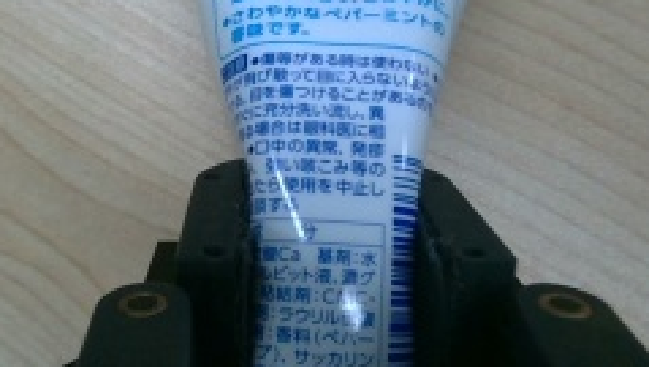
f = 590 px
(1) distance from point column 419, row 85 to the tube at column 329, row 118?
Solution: 1.4 centimeters
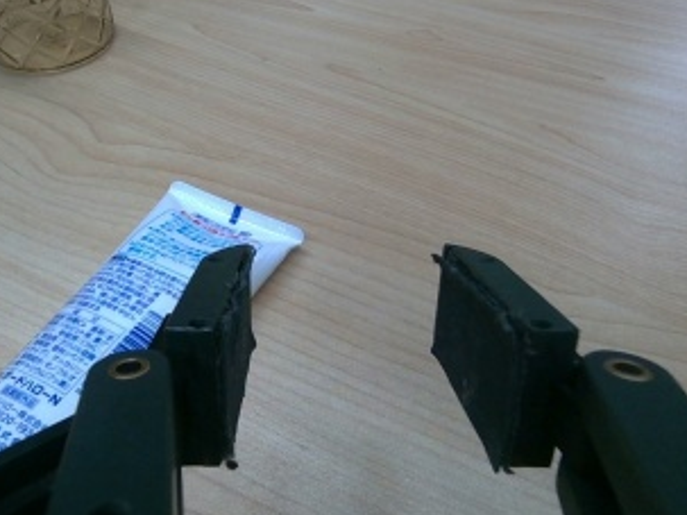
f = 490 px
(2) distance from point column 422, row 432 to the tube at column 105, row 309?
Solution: 10.4 centimeters
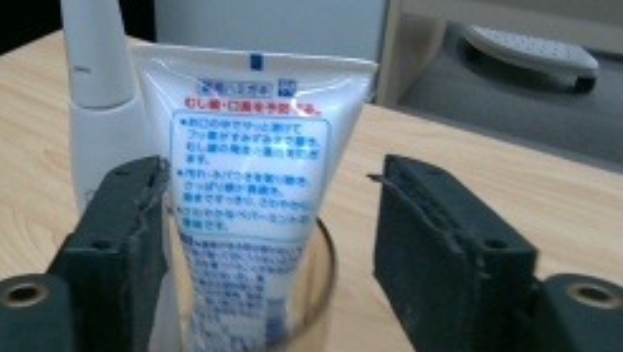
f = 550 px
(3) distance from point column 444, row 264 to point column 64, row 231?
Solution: 26.7 centimeters
